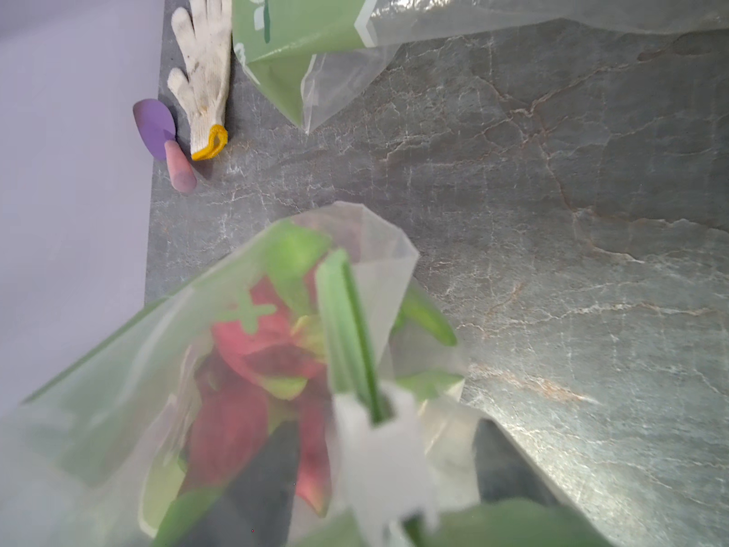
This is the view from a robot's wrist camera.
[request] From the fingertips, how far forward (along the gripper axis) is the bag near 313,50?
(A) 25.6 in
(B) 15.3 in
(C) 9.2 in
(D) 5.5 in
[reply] D
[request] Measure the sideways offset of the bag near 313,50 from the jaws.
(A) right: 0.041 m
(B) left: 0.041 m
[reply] B
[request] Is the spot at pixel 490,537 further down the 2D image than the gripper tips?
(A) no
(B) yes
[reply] B
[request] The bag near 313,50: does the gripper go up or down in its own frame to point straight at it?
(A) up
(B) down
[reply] A
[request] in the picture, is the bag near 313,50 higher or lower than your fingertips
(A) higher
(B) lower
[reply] A
